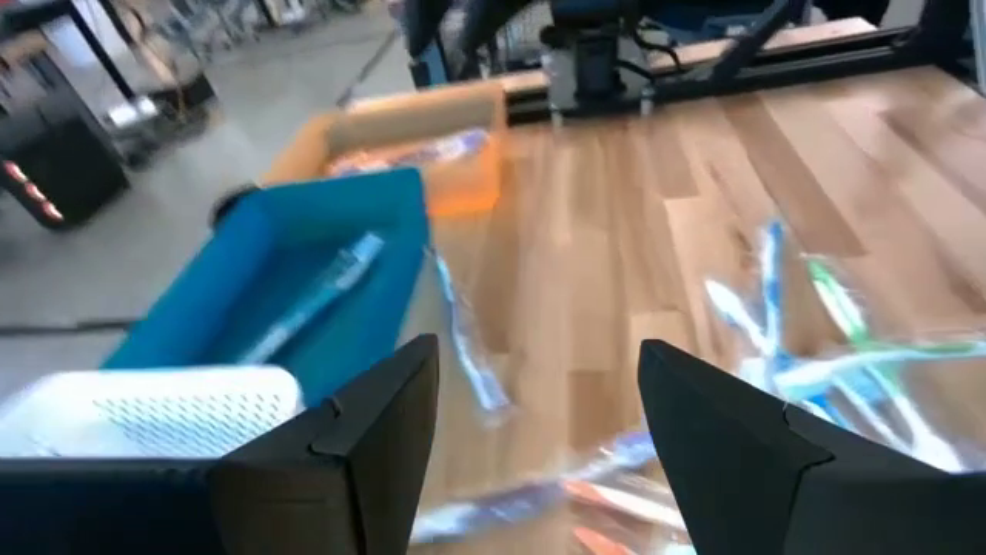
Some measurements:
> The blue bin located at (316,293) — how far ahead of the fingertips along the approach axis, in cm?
Approx. 31.3 centimetres.
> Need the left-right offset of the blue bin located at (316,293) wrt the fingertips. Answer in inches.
6.7 inches to the left or so.
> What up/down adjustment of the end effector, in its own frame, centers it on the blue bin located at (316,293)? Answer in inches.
It's 4.1 inches down.
